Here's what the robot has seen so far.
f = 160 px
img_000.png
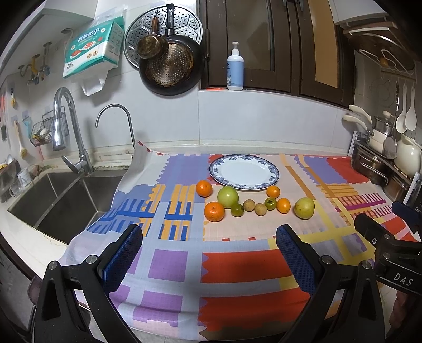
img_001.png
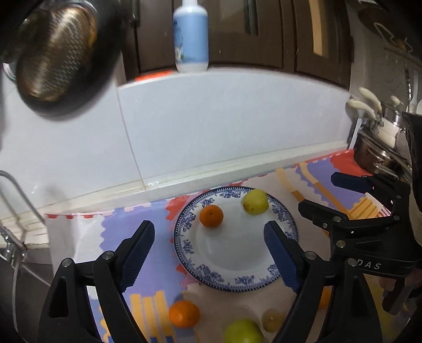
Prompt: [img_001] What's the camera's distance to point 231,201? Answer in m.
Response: 0.322 m

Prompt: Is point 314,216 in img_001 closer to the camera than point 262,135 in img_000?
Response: yes

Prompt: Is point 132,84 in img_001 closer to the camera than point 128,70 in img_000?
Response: yes

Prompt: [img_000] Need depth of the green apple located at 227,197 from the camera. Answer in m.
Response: 0.336 m

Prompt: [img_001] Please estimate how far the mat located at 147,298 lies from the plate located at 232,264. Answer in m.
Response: 0.141 m

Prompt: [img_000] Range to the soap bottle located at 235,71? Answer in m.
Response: 0.450 m

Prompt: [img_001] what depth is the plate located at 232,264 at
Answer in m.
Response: 0.222 m

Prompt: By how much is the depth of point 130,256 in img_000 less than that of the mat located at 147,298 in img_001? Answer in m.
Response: 0.096 m

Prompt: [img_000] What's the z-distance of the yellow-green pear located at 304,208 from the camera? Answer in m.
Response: 0.297 m

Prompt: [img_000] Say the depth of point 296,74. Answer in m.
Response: 0.479 m

